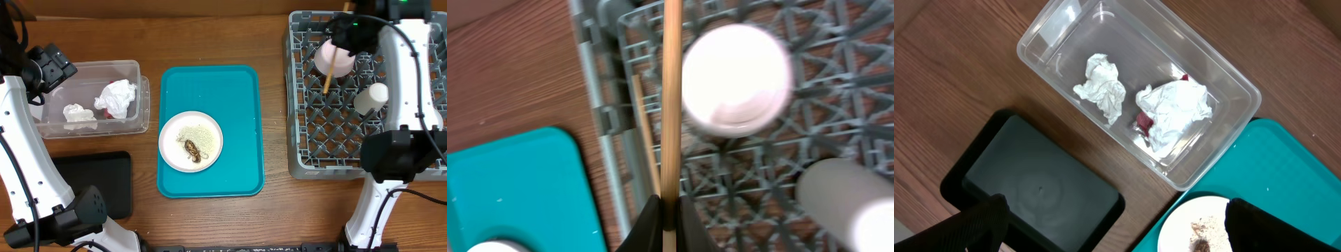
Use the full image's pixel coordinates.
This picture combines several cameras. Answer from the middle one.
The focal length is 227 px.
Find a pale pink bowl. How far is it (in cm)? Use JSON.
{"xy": [737, 77], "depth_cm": 20.1}
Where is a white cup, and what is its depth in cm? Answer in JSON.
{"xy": [849, 204], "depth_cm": 18.0}
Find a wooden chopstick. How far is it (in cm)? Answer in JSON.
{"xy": [671, 84], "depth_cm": 8.3}
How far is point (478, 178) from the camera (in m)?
0.40
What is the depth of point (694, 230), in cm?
6.5
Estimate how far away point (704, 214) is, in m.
0.30
